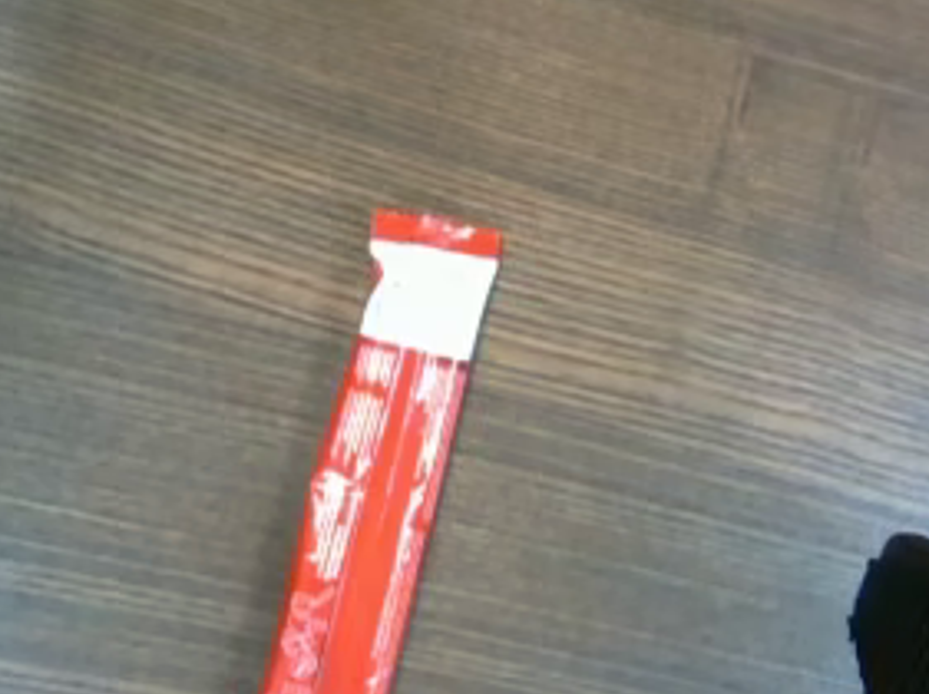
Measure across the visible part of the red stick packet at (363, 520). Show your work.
Actual size ≈ 2.9 cm
Edge pixels: (307, 506), (429, 537)
Apparent size = √((429 - 307)² + (537 - 506)²) = 126 px
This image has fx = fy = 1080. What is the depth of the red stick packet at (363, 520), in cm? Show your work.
Distance = focal length · actual size / apparent size = 1080 · 2.9 / 126 = 24.9 cm
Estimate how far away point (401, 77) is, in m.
0.265
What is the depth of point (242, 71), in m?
0.261
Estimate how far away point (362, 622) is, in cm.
24.3
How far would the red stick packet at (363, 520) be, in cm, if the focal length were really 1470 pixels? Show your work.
Distance = focal length · actual size / apparent size = 1470 · 2.9 / 126 = 33.8 cm
